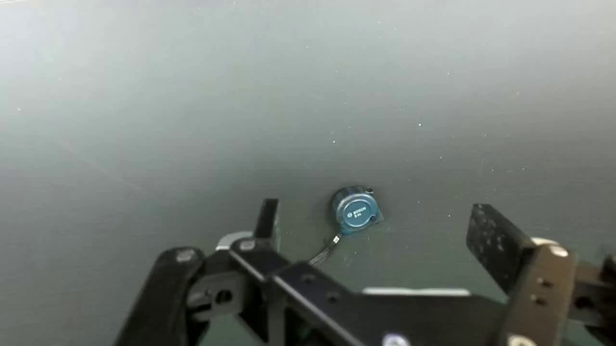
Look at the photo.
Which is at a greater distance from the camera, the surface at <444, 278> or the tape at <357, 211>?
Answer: surface at <444, 278>
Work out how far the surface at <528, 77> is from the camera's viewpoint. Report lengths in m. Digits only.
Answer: 0.490
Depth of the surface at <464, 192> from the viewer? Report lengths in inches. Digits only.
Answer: 20.9
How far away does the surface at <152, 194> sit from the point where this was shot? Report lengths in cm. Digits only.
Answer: 46.6
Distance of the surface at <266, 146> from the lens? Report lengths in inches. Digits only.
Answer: 18.4
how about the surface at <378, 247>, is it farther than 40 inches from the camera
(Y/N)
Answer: N
